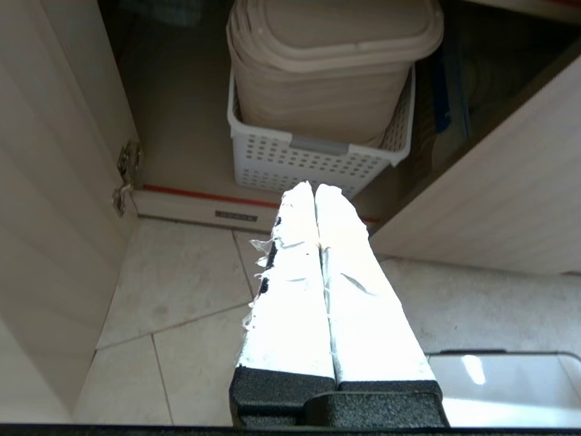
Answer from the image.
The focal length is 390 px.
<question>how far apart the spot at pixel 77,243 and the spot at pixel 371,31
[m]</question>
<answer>0.418 m</answer>
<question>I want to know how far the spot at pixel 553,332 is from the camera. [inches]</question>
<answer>31.7 in</answer>
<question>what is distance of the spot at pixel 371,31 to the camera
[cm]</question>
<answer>44.4 cm</answer>
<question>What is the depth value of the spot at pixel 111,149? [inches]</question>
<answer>20.1 in</answer>
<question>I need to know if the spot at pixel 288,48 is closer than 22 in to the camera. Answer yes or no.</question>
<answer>yes</answer>
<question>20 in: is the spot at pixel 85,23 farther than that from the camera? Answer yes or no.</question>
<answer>no</answer>
